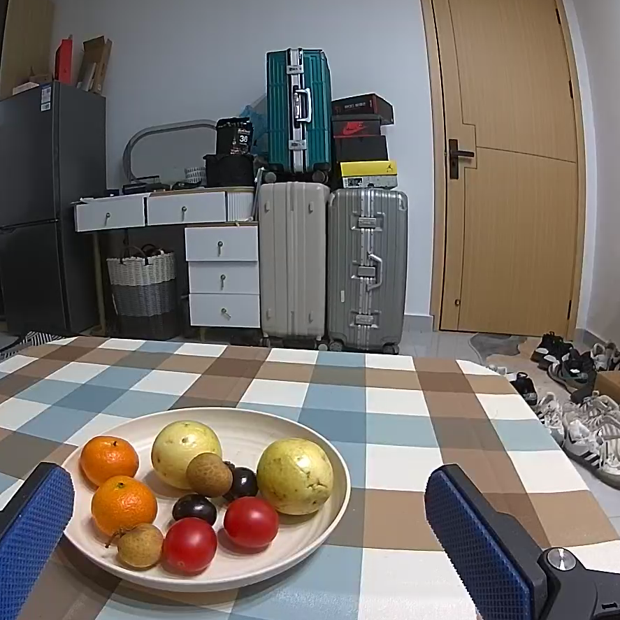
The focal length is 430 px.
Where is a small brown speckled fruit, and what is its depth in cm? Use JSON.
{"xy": [207, 475], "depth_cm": 25.3}
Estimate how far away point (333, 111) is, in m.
1.891
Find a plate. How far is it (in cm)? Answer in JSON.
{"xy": [242, 431], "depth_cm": 35.8}
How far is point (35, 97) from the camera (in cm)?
195.8
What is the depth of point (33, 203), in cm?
217.8
